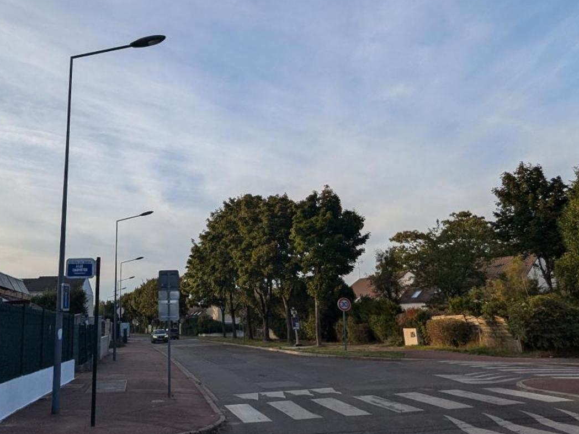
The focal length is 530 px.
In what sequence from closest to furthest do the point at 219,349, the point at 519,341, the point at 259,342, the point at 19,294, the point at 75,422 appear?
the point at 75,422, the point at 19,294, the point at 519,341, the point at 219,349, the point at 259,342

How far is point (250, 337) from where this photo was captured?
57.6 m

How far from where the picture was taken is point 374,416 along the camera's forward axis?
35.4 ft

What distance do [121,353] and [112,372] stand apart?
15.4 m

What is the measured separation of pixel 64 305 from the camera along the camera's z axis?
480 inches

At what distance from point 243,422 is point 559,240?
2578 cm

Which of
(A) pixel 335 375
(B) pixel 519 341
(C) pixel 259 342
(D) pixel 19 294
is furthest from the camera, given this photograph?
(C) pixel 259 342

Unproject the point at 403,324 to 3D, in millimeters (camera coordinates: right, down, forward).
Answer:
(7200, 7074, 37509)

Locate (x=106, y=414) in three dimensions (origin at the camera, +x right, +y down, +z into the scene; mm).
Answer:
(-3847, 4141, 10864)

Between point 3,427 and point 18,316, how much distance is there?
9.65ft

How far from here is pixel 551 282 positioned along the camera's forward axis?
117 ft

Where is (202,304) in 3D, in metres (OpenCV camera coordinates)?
(-10.39, 10.15, 61.64)

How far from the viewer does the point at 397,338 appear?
126 ft

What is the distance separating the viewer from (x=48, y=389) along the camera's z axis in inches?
570

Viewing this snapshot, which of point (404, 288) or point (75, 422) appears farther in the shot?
point (404, 288)

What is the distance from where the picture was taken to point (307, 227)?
38.4 m

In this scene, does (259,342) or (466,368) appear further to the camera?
(259,342)

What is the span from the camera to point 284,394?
14.5 m

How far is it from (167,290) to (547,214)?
2394 cm

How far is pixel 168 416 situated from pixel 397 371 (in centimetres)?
1089

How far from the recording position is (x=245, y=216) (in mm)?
45316

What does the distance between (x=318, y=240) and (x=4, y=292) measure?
26597 mm

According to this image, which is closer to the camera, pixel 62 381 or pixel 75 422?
pixel 75 422
